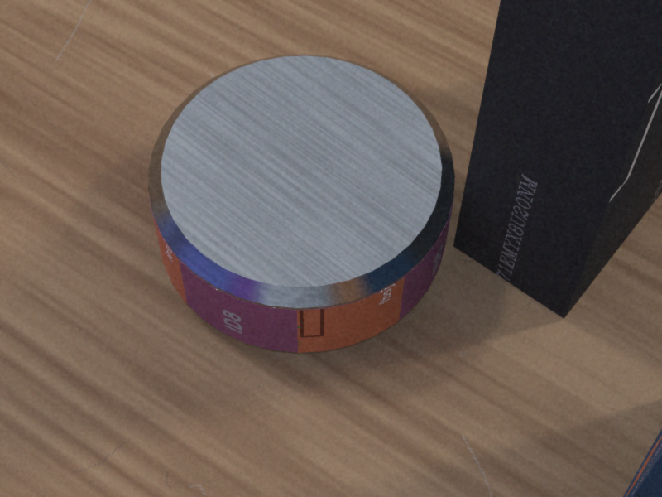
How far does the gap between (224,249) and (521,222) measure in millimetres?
80

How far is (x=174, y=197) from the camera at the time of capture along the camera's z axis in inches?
12.53

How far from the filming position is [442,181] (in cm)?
32.2

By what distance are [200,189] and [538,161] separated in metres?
0.091

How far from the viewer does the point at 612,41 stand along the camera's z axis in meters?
0.248

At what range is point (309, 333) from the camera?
0.319 metres

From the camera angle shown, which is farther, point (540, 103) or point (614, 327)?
point (614, 327)

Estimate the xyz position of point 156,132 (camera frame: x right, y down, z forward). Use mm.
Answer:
(-55, -36, 373)

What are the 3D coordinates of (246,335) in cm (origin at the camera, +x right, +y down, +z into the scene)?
(-2.3, 2.4, 32.5)

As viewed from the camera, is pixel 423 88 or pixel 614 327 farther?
pixel 423 88

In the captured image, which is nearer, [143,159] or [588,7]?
[588,7]

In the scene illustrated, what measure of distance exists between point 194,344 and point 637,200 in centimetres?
13.0

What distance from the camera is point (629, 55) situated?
0.247m

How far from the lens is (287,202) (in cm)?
31.8

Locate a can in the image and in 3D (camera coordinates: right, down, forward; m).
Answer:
(301, 202), at (-0.008, -0.012, 0.318)

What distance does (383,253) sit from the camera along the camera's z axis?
31.0cm

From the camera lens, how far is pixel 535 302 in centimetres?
34.3
